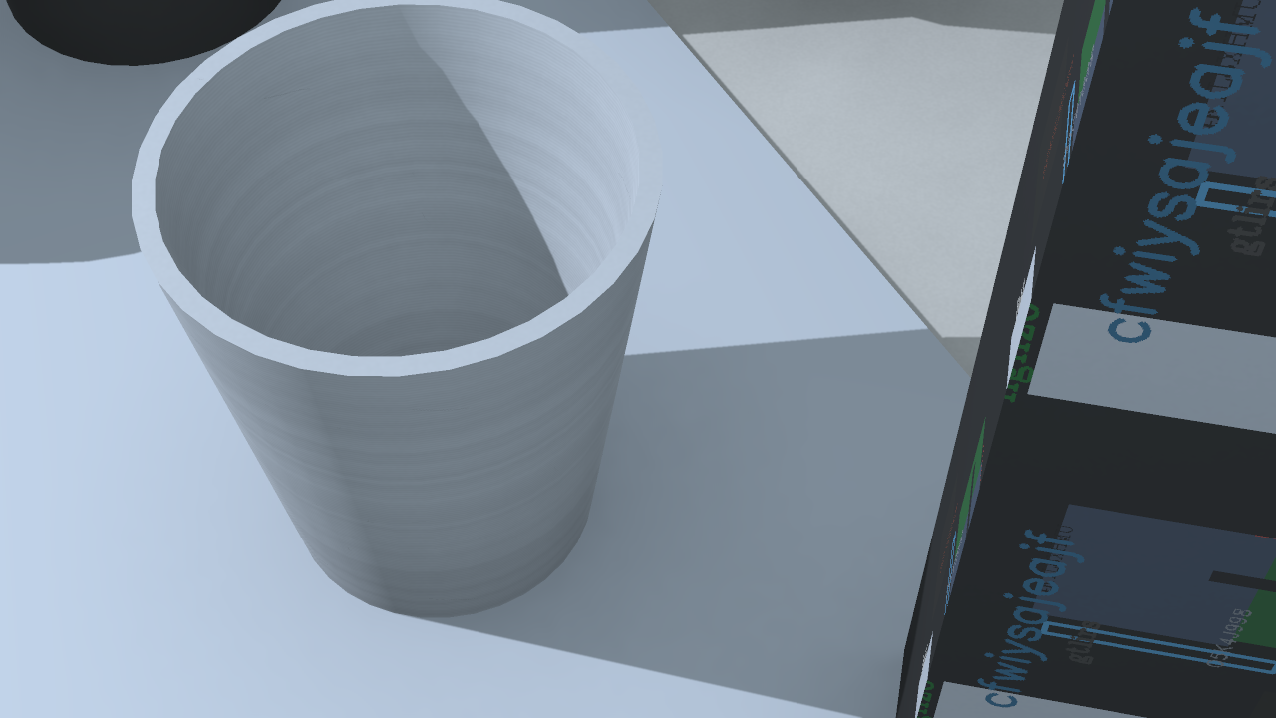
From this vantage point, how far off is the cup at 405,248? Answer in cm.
28.9 centimeters or so.
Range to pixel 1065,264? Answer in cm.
Depth: 15.6 centimeters.
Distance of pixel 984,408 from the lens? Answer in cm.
Roughly 19.5 centimeters.
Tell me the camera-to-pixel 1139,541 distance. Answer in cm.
Maybe 18.6 centimeters.
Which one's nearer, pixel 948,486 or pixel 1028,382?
Pixel 1028,382 is nearer.
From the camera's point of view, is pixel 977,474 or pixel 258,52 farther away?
Pixel 258,52 is the more distant one.
